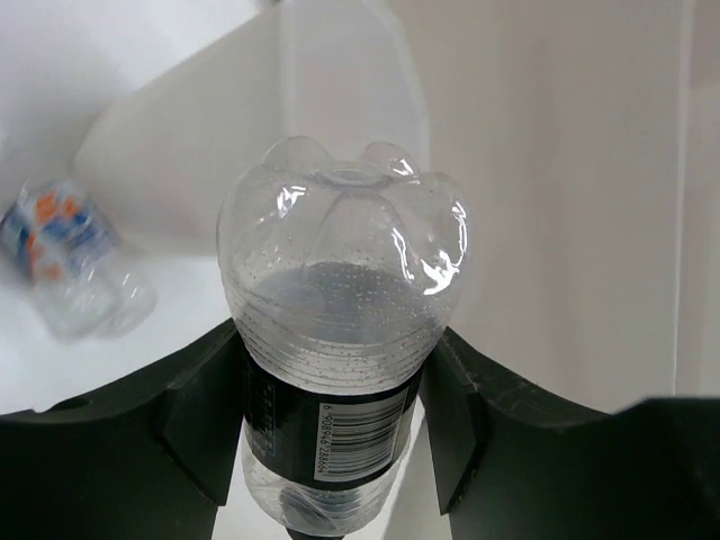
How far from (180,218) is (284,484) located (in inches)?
11.50

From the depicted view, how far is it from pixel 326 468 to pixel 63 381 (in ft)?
1.28

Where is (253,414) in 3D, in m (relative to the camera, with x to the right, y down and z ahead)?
(-0.027, 0.039, 0.123)

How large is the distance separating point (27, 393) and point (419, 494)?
93.3 cm

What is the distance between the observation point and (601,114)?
614 millimetres

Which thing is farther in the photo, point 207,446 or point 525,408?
point 207,446

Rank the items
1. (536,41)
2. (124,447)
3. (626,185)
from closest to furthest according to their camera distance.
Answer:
1. (124,447)
2. (536,41)
3. (626,185)

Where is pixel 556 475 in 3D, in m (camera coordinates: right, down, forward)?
(0.025, 0.024, 0.053)

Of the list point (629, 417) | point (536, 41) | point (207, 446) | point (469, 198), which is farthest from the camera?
point (469, 198)

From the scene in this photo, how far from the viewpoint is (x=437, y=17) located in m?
0.63

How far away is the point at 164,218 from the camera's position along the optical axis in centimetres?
38.2

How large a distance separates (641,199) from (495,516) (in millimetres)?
737

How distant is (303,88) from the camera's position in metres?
0.42

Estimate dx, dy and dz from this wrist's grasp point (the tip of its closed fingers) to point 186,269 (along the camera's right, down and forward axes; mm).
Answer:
(-192, -23, 377)

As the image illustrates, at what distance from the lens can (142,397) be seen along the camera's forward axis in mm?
78

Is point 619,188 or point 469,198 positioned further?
point 469,198

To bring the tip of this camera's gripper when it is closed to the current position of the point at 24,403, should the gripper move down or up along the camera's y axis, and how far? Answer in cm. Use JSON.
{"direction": "down", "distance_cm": 9.4}

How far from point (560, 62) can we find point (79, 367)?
686mm

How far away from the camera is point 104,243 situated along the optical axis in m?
0.38

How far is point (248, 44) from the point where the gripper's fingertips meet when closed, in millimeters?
192

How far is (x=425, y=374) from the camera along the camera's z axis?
130 mm

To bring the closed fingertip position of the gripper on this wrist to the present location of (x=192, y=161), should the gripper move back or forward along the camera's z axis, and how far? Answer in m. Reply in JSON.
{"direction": "forward", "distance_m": 0.161}

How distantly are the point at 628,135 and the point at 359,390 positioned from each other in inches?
26.75

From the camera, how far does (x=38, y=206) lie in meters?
0.34

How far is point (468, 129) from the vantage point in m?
0.71

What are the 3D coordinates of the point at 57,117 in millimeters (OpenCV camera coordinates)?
(-275, -147, 408)
